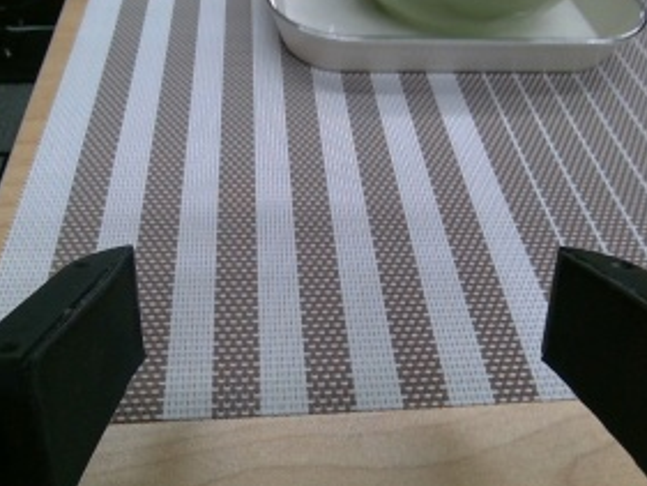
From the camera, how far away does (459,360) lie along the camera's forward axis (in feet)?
0.416

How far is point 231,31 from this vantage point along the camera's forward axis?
0.203m

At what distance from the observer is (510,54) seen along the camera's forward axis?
0.192m

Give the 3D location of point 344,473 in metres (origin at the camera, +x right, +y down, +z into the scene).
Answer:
(0.004, 0.050, 0.108)

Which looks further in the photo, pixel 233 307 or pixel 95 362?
pixel 233 307

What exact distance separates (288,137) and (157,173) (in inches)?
1.78

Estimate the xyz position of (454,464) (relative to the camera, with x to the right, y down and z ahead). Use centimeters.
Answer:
(2.9, 4.9, 11.2)

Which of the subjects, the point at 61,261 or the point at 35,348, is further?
the point at 61,261

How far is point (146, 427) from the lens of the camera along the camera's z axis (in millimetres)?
110

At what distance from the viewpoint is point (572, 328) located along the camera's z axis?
3.43 inches

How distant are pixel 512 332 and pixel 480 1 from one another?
0.120m

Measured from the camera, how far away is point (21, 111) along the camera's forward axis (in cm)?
108.7

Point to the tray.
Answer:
[457, 47]

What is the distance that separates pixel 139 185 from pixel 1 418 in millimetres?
101

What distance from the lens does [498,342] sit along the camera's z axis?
0.131 m

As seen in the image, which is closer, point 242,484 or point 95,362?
point 95,362

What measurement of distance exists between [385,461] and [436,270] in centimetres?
5.4

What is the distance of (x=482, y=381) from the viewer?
0.124 metres
